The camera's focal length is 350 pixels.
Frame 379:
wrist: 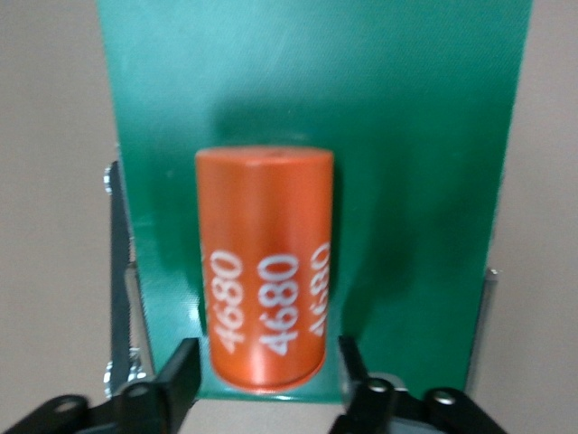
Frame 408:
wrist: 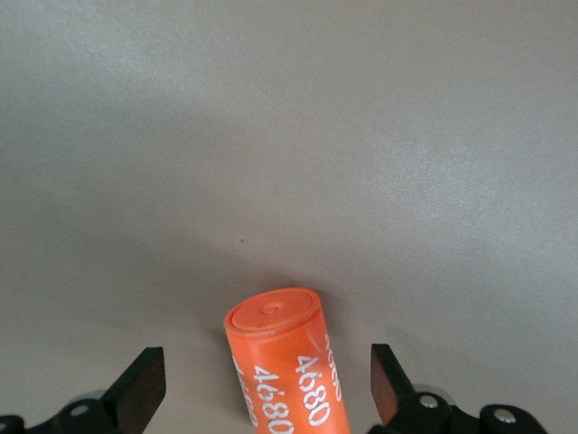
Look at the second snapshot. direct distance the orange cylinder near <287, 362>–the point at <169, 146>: 11 cm.
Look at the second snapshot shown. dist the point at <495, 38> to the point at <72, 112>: 20 cm.
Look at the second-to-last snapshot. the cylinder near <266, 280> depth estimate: 11 cm.
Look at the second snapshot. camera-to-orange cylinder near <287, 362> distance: 15 cm.
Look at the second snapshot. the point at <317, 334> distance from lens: 15 cm.
